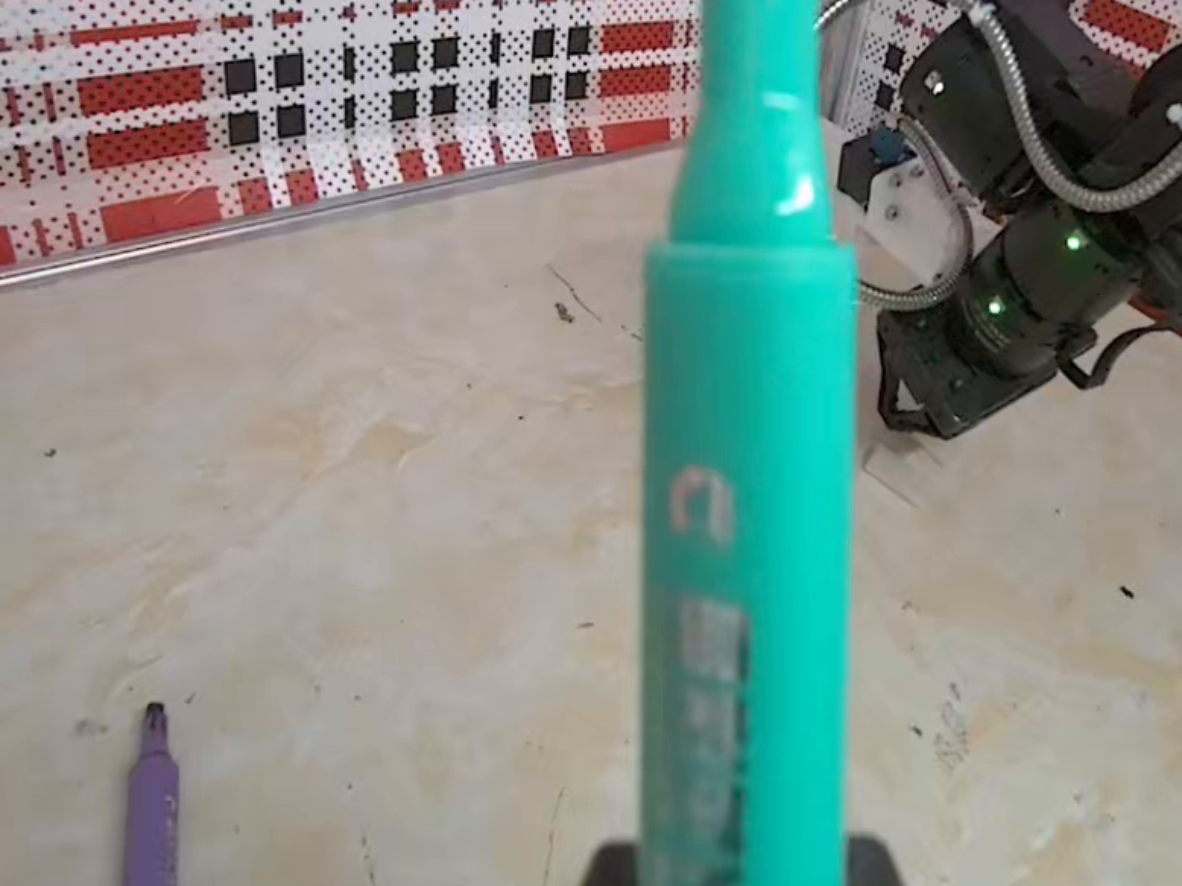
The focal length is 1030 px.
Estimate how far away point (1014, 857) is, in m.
0.382
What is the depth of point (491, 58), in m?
0.749
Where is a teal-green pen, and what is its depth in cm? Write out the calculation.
Pixel: (751, 277)
Opposite edges: (644, 524), (848, 526)
Apparent size = √((848 - 644)² + (526 - 524)²) = 204 px
Real size ≈ 1.3 cm
Depth = focal length × real size / apparent size = 1030 × 1.3 / 204 = 6.6 cm
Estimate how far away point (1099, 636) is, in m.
0.480
